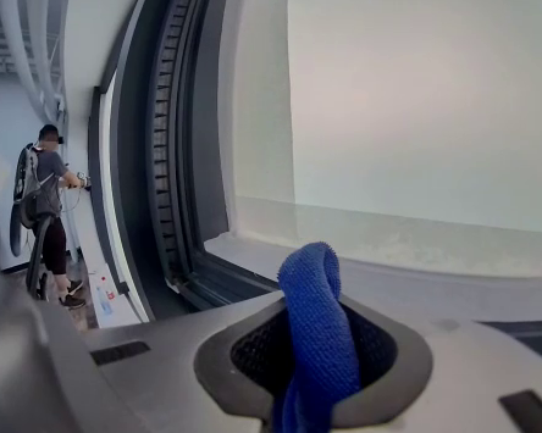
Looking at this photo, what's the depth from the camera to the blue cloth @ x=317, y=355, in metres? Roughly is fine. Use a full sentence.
The distance between the lens and the blue cloth @ x=317, y=355 is 0.07 metres.
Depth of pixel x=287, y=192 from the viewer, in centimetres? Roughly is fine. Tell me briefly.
In camera coordinates, pixel x=287, y=192 has a depth of 17 centimetres.
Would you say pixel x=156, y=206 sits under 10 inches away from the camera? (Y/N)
Y
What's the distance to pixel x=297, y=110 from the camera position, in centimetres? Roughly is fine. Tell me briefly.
Pixel x=297, y=110 has a depth from the camera of 15 centimetres.
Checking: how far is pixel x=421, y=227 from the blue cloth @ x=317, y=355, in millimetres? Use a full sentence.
Taking depth into account, pixel x=421, y=227 and the blue cloth @ x=317, y=355 are 111 millimetres apart.
